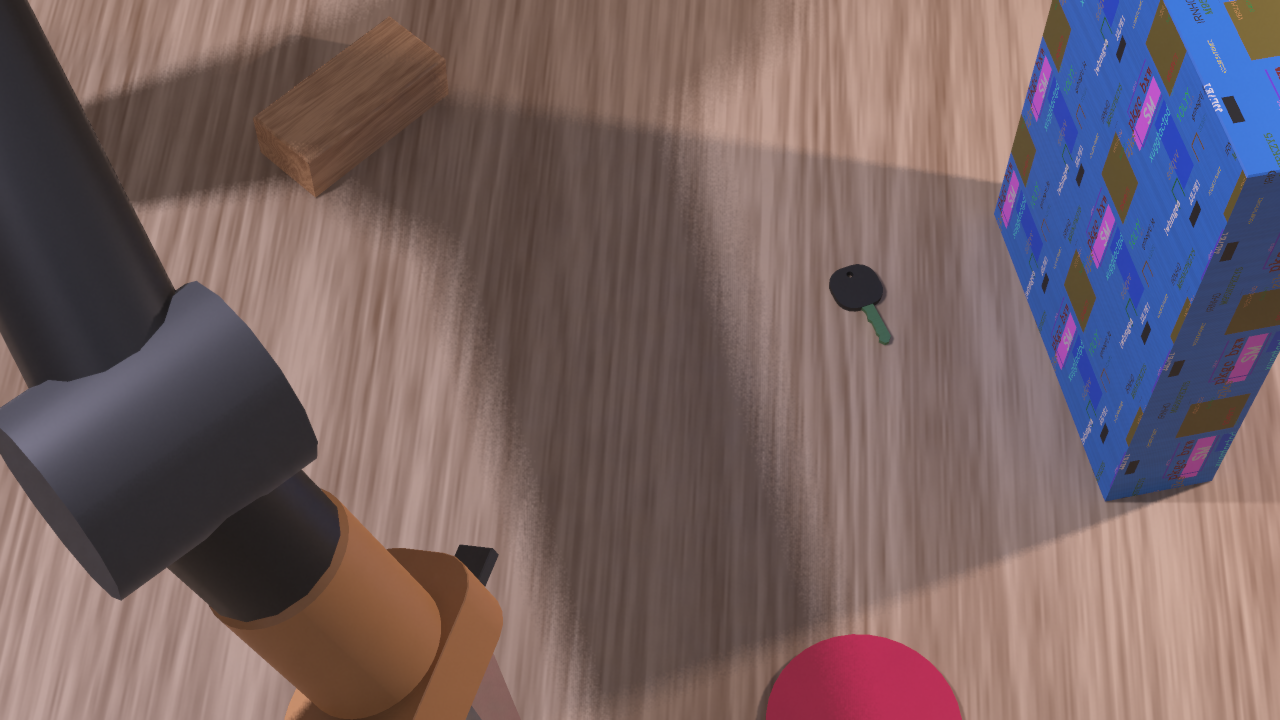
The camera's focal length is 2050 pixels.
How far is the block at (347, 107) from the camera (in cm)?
119.1
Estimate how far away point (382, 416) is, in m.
1.101
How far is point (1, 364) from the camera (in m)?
1.115
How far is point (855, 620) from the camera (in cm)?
104.2
